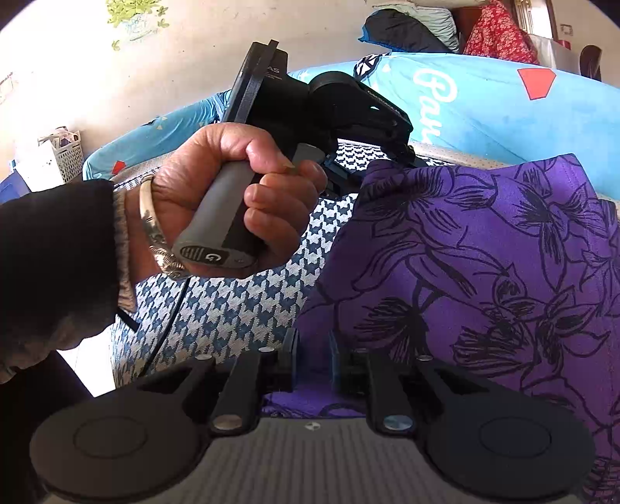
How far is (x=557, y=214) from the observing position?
0.152 meters

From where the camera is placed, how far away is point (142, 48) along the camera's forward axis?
3.092ft

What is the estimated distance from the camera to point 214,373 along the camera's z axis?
0.080 metres

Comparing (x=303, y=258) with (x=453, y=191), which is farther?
(x=303, y=258)

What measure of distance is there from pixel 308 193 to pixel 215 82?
1.504 meters

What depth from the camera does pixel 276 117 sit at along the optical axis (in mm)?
184

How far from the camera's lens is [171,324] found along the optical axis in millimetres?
247

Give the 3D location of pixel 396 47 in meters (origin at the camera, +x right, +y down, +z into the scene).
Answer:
(0.445, -1.170, 1.146)

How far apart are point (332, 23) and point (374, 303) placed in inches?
72.98

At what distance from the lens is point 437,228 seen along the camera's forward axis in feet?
0.597

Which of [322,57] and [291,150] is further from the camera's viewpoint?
[322,57]

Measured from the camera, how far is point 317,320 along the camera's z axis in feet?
0.559

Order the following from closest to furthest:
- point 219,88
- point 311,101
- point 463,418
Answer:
point 463,418, point 311,101, point 219,88

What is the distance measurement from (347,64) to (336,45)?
125.2cm

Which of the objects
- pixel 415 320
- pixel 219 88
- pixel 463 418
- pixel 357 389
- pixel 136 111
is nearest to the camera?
pixel 463 418

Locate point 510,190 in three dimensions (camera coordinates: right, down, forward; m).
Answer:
(0.154, -0.062, 0.180)

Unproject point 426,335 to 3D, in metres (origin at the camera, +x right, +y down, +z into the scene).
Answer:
(0.056, 0.033, 0.133)

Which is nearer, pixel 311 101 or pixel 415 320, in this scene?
pixel 415 320

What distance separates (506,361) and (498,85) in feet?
1.313

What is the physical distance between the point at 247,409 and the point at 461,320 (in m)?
0.114

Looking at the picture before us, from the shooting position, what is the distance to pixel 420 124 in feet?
1.379

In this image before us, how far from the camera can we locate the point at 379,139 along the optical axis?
22.2 cm

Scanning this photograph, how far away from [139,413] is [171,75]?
162.4 cm
